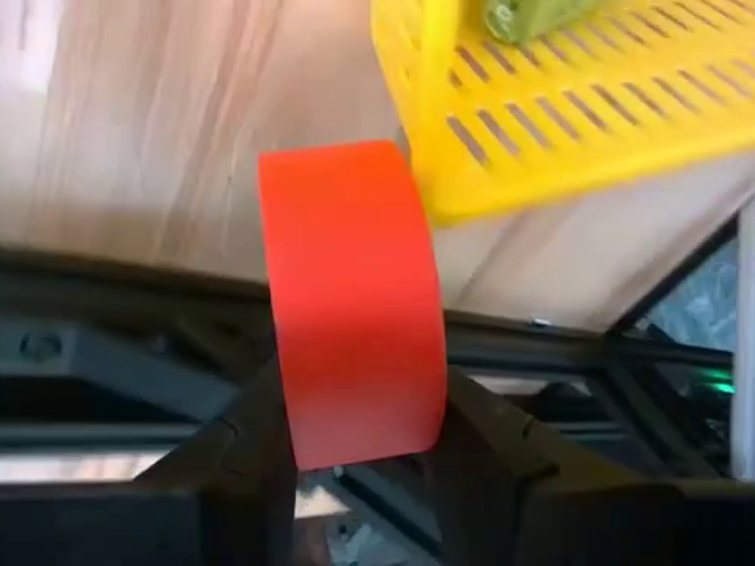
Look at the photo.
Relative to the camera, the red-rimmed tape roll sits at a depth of 0.074 meters.
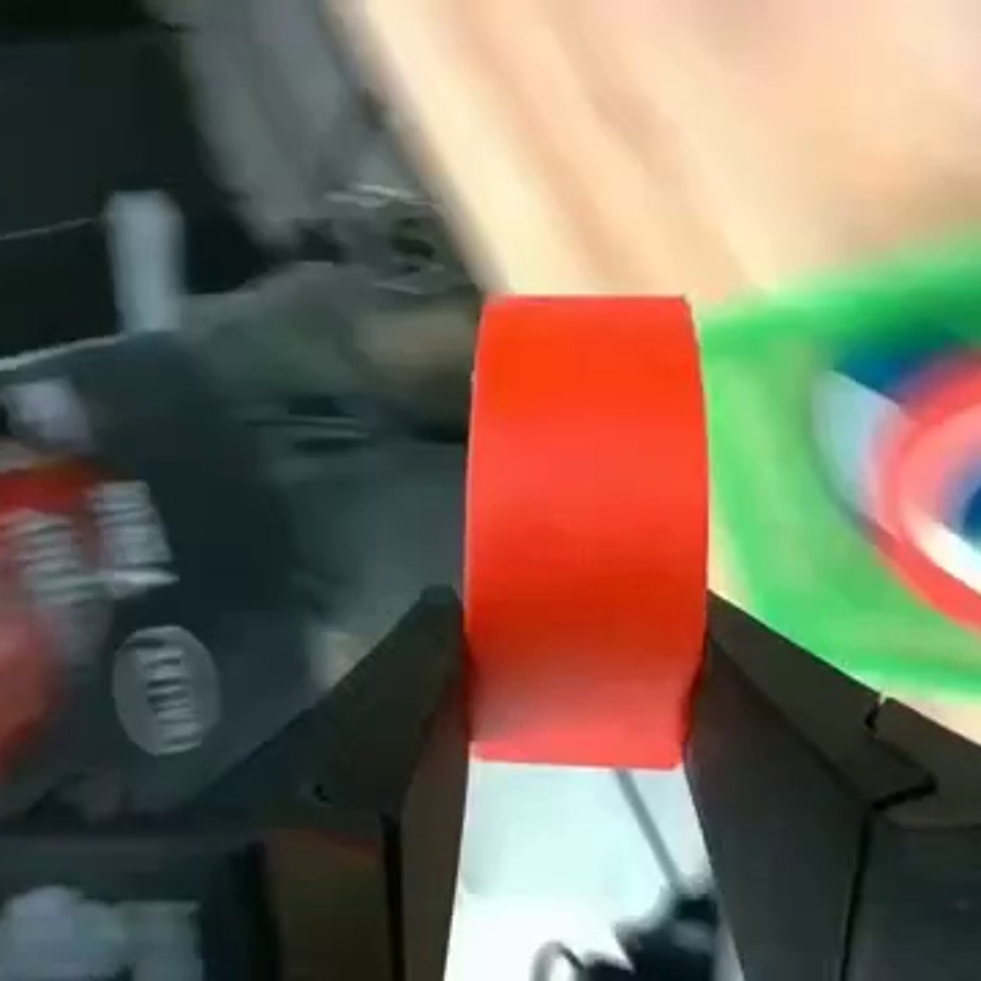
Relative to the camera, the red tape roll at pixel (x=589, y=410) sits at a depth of 0.092 meters.
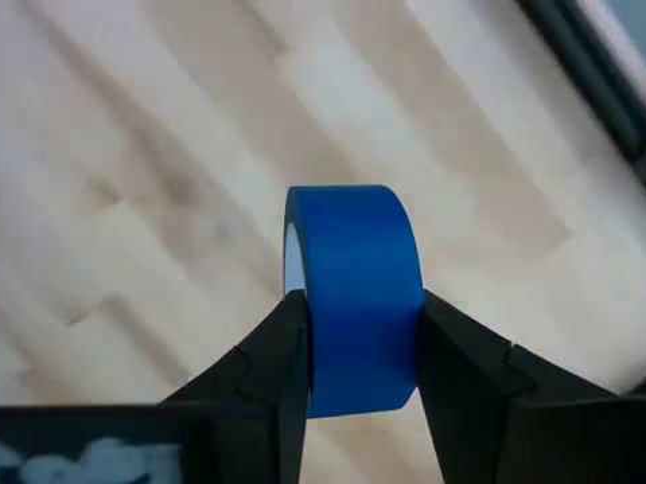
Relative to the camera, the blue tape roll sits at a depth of 0.100 meters.
